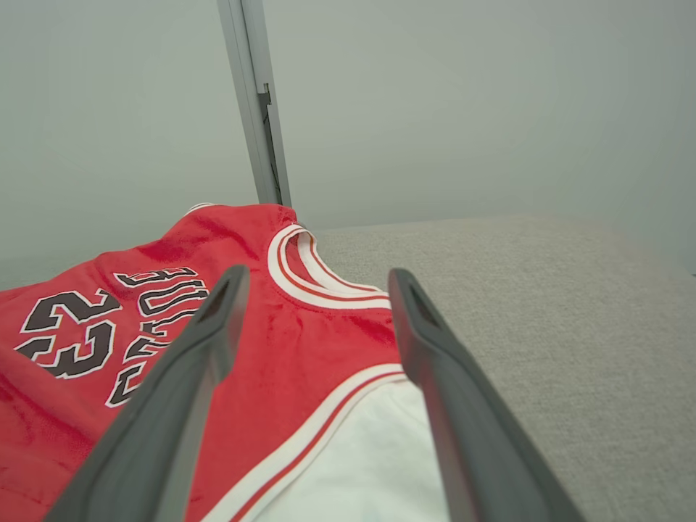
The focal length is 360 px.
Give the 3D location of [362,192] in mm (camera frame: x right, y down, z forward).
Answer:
(27, -133, 687)

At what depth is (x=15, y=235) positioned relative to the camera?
27.85 inches

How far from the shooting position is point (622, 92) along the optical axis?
23.51 inches

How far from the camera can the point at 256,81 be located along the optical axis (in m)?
0.59

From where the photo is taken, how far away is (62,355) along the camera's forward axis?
0.24m

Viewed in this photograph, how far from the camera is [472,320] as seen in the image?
265mm

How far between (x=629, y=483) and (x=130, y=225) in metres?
0.81

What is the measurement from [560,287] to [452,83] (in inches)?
16.82

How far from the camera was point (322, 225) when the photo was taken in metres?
0.72

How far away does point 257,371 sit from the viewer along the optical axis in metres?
0.22

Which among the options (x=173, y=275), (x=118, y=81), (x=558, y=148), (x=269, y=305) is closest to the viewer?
(x=269, y=305)

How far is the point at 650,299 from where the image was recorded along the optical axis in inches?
11.18

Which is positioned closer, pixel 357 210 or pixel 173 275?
pixel 173 275

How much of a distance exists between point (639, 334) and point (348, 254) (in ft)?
0.77

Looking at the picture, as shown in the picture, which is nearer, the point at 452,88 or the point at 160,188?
the point at 452,88

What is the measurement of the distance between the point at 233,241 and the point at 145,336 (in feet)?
0.40

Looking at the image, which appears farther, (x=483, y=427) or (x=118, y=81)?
(x=118, y=81)

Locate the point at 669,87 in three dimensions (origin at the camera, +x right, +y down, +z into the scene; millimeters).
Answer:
(530, -286, 591)

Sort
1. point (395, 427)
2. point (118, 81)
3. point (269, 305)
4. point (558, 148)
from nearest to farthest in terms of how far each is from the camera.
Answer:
point (395, 427) < point (269, 305) < point (118, 81) < point (558, 148)

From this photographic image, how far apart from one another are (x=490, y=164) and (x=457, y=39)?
219mm

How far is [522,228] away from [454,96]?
31.3 cm

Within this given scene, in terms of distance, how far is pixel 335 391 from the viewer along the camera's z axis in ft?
0.66

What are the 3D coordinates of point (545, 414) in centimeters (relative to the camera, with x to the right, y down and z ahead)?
(10.9, 8.5, 20.3)
